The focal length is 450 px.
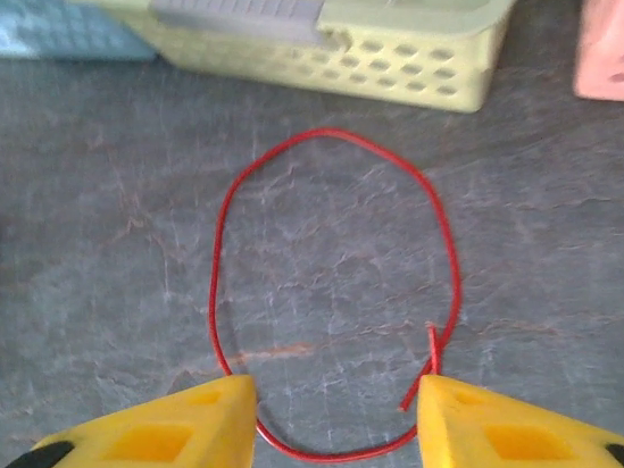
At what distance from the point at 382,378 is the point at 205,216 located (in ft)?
0.431

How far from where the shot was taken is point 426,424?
3.33 inches

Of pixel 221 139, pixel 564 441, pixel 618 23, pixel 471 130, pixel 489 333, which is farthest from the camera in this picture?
pixel 221 139

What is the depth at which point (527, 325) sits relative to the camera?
0.188 meters

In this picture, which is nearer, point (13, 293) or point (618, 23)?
point (618, 23)

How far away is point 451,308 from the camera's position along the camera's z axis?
0.200 metres

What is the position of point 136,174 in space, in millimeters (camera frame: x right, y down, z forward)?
(-108, -37, 279)

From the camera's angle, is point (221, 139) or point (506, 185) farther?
point (221, 139)

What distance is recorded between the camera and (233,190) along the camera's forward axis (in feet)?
0.821

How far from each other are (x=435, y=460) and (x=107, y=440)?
5.4 cm

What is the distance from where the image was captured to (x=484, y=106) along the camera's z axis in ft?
0.705

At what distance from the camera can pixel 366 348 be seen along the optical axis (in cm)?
20.9

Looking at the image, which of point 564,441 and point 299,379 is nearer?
point 564,441

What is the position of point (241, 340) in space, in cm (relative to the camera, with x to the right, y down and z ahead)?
(-3.6, 5.5, 23.1)

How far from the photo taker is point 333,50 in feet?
0.600

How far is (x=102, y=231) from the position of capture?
0.278m

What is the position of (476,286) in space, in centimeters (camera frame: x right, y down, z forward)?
(7.5, 2.4, 19.8)

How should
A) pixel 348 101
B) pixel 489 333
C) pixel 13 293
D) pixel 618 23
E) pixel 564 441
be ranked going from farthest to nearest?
pixel 13 293 > pixel 348 101 > pixel 489 333 > pixel 618 23 > pixel 564 441

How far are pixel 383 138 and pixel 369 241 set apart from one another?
0.055m

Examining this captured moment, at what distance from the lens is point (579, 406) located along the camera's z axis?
0.175 m

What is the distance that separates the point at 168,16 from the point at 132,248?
0.442 feet

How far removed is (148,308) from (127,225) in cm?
5.3

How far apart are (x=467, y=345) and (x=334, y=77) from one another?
144mm
